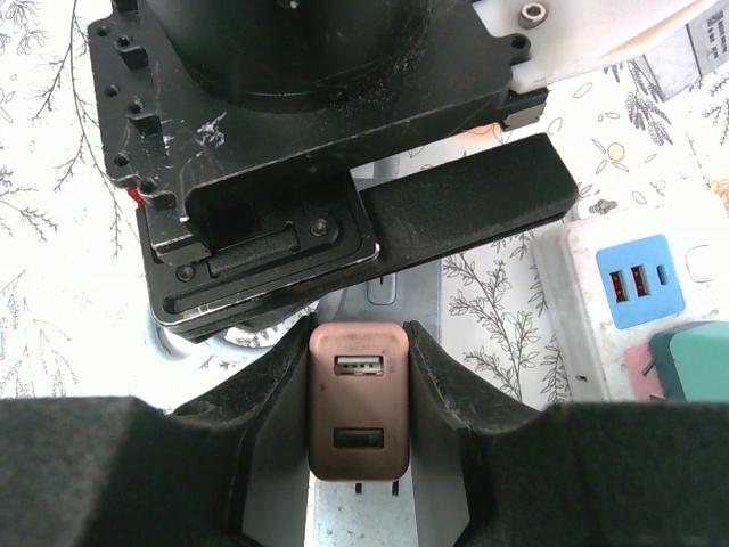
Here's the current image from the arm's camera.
**Is the separation between the small rose-brown USB charger plug @ x=358, y=417 and the camera under 5 cm?**
No

**Is the separation between the blue USB module @ x=640, y=278 and the camera under 10 cm?**
No

**Is the separation between point x=468, y=374 and the camera under 20 cm?**
Yes

**Is the separation between the teal plug @ x=693, y=359 and the camera under 30 cm?**
Yes

**Is the separation between point x=406, y=452 and the camera under 21 cm?**
Yes

**Is the separation between point x=614, y=123 and the camera under 10 cm?**
No

